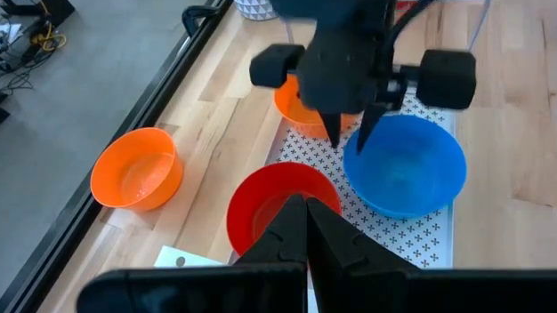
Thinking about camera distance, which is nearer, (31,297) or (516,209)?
(516,209)

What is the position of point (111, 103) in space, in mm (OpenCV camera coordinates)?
(-1135, -360, 1962)

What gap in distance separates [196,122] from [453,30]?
423mm

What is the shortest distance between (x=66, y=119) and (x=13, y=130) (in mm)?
419

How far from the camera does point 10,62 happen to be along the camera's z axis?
2.405 meters

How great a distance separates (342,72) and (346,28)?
0.036 m

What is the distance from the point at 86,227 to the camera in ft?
1.281

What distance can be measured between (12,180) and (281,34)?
2.086 meters

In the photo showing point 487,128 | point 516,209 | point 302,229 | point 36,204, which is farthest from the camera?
point 36,204

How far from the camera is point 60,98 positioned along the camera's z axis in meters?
2.112

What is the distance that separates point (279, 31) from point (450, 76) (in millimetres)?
390

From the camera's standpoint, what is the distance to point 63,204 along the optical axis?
62.21 inches

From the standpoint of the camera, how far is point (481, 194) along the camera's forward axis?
0.996 feet

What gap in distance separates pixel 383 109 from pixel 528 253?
0.198 meters

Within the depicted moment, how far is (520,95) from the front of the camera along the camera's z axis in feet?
1.165

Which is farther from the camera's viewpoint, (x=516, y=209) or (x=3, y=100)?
(x=3, y=100)

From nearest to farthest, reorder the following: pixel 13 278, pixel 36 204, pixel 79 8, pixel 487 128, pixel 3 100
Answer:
pixel 487 128, pixel 13 278, pixel 36 204, pixel 3 100, pixel 79 8

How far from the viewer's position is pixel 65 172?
5.600 feet

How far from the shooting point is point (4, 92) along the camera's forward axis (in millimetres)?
2260

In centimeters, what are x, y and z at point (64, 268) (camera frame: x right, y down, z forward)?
(-27.6, 14.4, 36.9)

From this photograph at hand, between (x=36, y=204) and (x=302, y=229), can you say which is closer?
(x=302, y=229)

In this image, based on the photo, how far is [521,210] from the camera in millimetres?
287

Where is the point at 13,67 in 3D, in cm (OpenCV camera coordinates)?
(-222.6, -75.2, 243.1)
